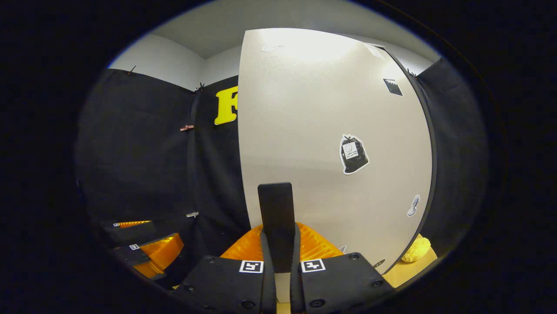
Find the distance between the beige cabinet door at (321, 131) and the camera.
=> around 15.0 cm
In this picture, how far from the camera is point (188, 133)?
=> around 76.4 cm
